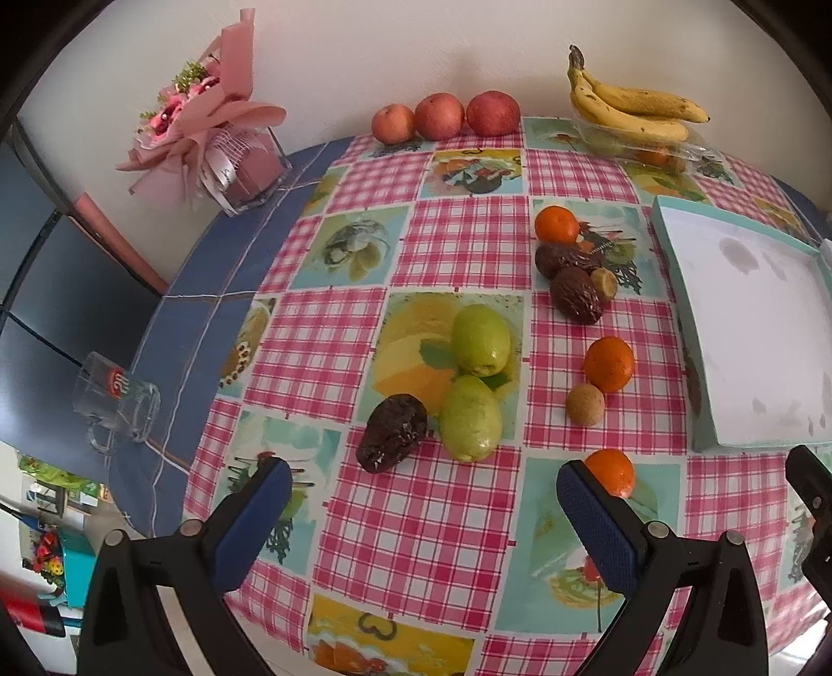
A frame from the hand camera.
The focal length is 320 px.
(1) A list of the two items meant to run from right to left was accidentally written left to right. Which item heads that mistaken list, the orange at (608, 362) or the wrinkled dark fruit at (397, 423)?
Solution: The wrinkled dark fruit.
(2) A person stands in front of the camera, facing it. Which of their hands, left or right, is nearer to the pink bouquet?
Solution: Right.
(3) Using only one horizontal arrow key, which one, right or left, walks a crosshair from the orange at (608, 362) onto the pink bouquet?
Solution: Left.
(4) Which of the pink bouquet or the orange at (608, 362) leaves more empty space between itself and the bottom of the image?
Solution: The pink bouquet.
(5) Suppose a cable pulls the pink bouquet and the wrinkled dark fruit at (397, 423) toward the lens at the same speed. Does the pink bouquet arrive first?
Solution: No.
